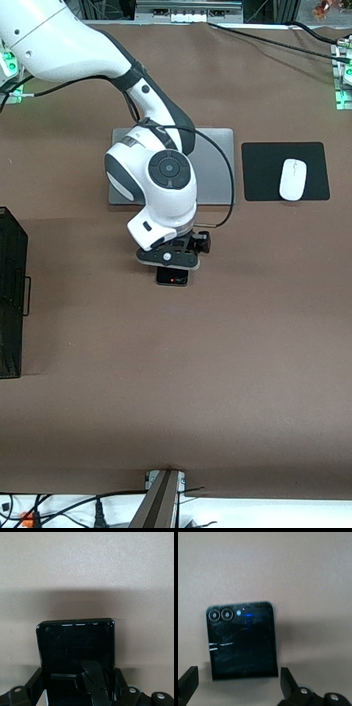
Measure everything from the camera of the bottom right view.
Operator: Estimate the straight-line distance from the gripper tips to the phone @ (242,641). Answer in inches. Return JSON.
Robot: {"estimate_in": 1.5}
